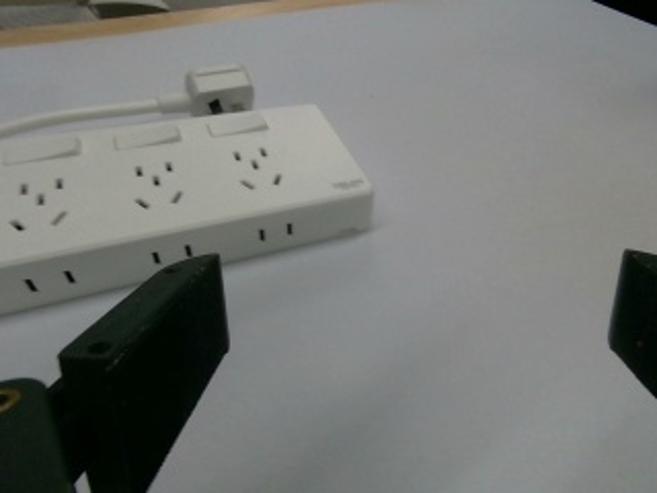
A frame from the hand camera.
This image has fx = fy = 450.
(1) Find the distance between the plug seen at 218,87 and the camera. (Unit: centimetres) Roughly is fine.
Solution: 26 centimetres
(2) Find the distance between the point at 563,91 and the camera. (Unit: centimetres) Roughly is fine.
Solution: 35 centimetres
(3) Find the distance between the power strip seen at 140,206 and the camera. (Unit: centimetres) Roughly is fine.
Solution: 20 centimetres
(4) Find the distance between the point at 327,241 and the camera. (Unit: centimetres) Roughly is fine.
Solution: 22 centimetres
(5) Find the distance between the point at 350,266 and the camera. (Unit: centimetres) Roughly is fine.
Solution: 21 centimetres
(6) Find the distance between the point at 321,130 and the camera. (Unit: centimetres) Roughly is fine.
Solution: 24 centimetres
